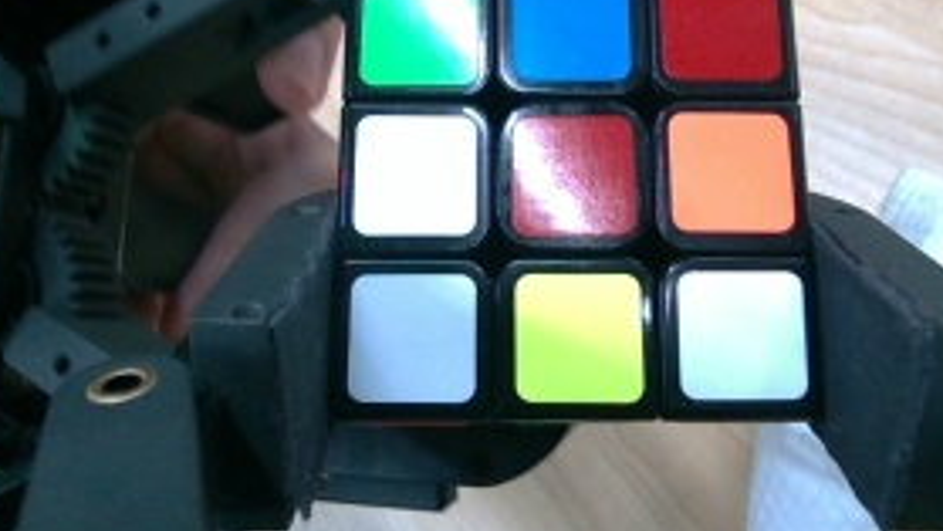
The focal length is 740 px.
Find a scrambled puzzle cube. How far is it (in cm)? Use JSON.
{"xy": [576, 251], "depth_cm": 8.5}
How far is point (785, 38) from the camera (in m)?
0.089
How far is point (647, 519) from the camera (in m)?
0.185
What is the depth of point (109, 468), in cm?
5.4
